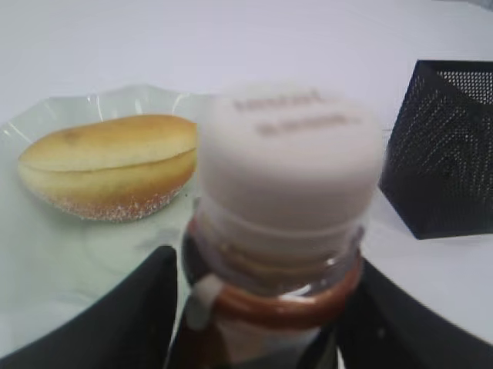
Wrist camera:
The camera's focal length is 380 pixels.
> Robot, how far forward along the gripper's axis is the pale green wavy plate @ [46, 262] from your fingertips?
Roughly 3.5 inches ahead of the tips.
> You're trying to reach the pale green wavy plate @ [46, 262]. Move left or right?
Easy: left.
> What is the forward (approach-axis) distance from the jaw tips to the black pen holder box @ [443, 150]?
About 5.4 inches, forward only.
> Gripper aimed at the golden bread roll @ [108, 164], within 1.6 inches? Yes or no?
No.
> quick check: the black pen holder box @ [443, 150] left or right of the tool tip
Looks like right.
